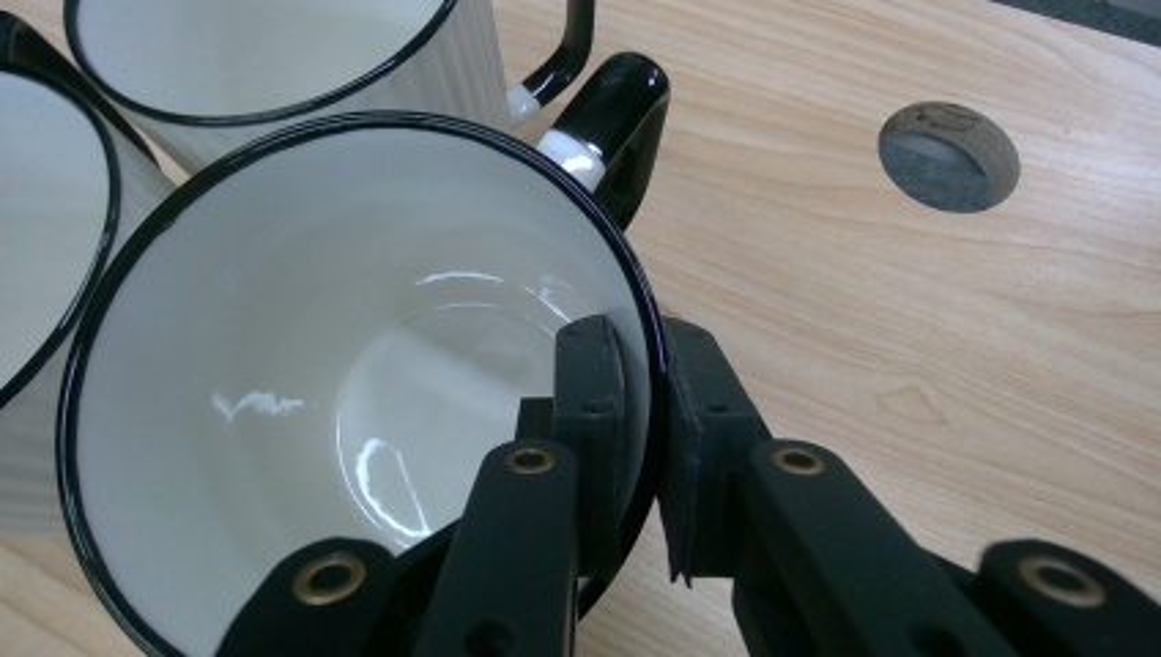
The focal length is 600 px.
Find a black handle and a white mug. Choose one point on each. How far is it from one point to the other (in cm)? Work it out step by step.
Black handle: at (611, 119), depth ≈ 12.7 cm
White mug: at (340, 294), depth ≈ 12.0 cm
Gap across the image ≈ 6.7 cm
Depth gap = 12.7 - 12.0 = 0.7 cm
Total distance = sqrt(gap across the image^2 + depth gap^2) = sqrt(6.7^2 + 0.7^2) = 6.7 cm
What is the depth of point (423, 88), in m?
0.12
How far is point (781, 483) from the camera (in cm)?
6.6
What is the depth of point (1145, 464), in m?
0.17
